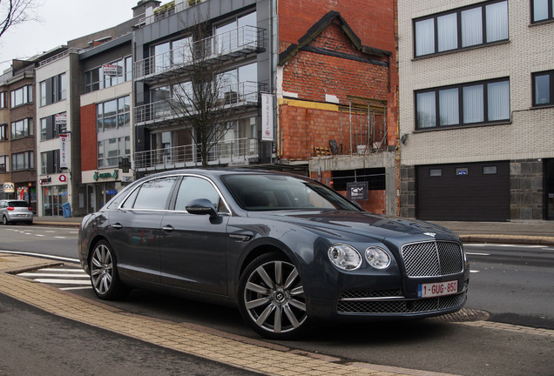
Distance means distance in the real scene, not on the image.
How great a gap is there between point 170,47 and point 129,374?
35787 mm

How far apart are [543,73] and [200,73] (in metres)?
14.4

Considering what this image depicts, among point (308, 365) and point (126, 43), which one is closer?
point (308, 365)

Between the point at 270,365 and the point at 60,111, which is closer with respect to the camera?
the point at 270,365

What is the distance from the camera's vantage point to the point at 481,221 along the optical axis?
23344 millimetres

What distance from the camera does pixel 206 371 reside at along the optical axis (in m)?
4.17

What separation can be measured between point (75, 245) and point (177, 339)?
12.5 m

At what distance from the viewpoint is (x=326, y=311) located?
4.81 m

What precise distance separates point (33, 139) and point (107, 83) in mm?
12756

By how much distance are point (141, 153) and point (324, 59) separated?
14.6 metres

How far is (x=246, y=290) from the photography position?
5305 mm

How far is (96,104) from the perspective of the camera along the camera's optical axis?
46.1 meters

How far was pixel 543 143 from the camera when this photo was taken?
852 inches

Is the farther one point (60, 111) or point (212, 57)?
point (60, 111)

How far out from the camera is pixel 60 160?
47.7 meters

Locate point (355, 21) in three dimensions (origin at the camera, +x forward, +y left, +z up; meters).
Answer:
(34.84, -4.51, 9.55)

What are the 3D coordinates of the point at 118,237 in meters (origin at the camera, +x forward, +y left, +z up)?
(7.04, 1.83, -0.57)

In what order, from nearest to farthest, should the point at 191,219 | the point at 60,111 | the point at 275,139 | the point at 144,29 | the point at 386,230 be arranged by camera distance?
the point at 386,230
the point at 191,219
the point at 275,139
the point at 144,29
the point at 60,111

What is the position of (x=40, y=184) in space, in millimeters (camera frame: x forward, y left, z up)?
(52094, 20237, 335)

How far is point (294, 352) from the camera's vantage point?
186 inches

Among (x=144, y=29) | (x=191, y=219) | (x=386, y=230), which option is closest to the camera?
(x=386, y=230)

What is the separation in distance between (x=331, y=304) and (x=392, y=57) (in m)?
34.1

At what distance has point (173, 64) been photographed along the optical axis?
36031 millimetres
